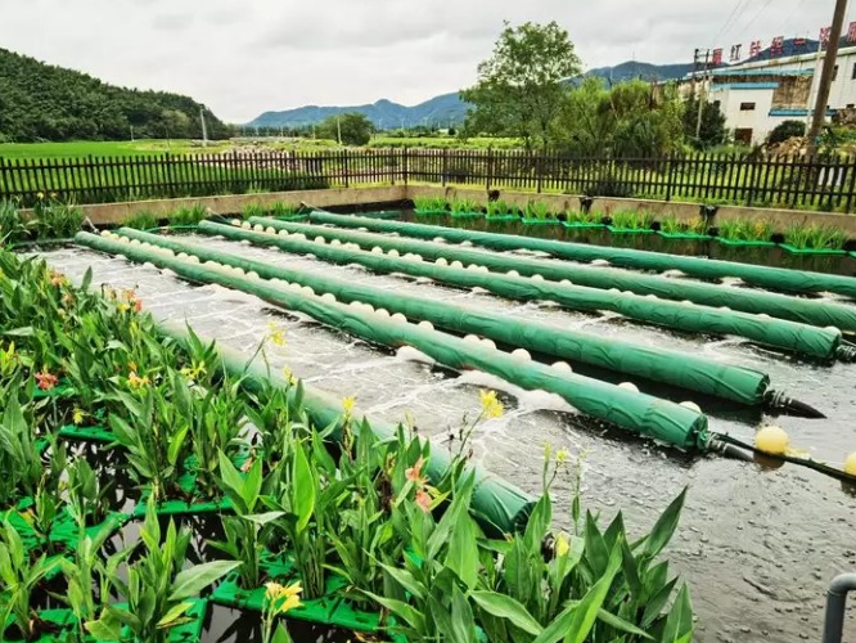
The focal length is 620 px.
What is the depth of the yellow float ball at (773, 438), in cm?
450.0
